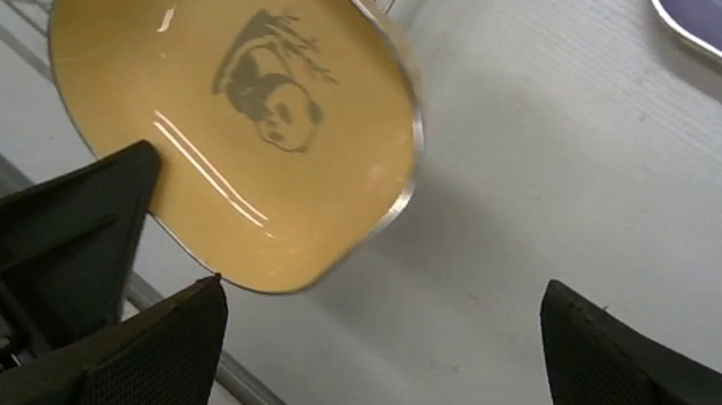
Prompt: To make the centring error on the yellow plate @ (211, 39) worse, should the camera be rotated left or right?
Response: Right

Prompt: Which half of the photo should I crop off to keep the part of the yellow plate @ (211, 39), right or left?
Response: Right

